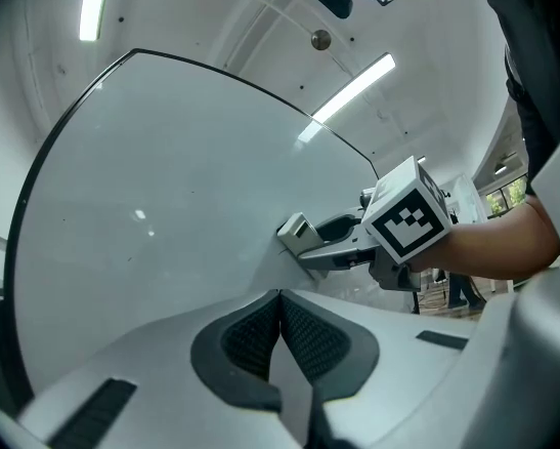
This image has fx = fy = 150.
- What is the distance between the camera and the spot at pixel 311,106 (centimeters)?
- 207.6 cm
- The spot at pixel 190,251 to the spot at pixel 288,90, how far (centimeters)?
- 255.1 cm
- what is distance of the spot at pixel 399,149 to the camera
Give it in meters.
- 3.179 m
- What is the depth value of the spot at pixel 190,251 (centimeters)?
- 17.2 cm
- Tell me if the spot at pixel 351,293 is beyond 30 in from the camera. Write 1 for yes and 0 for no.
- 0
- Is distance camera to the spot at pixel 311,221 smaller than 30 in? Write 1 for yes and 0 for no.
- 1
